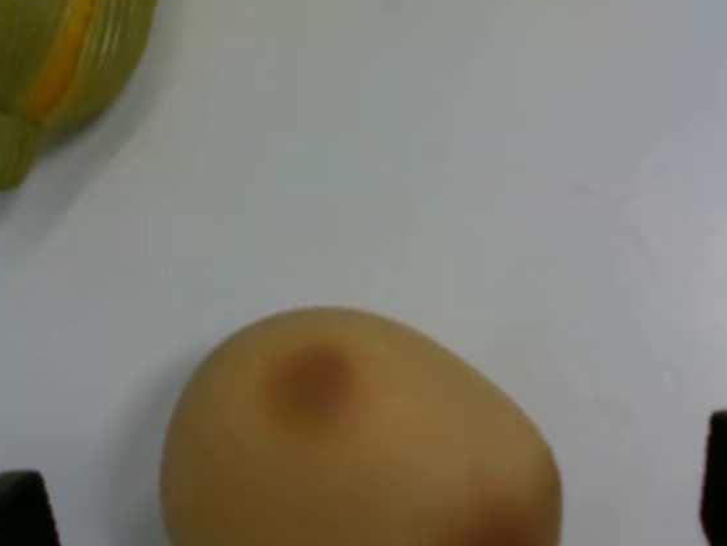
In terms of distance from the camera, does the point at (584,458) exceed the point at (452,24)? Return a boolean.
False
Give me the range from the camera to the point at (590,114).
20.5 centimeters.
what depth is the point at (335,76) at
21.2 centimeters.
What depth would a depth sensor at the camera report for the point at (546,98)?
20.6 centimeters.
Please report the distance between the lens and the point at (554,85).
20.7 centimeters.
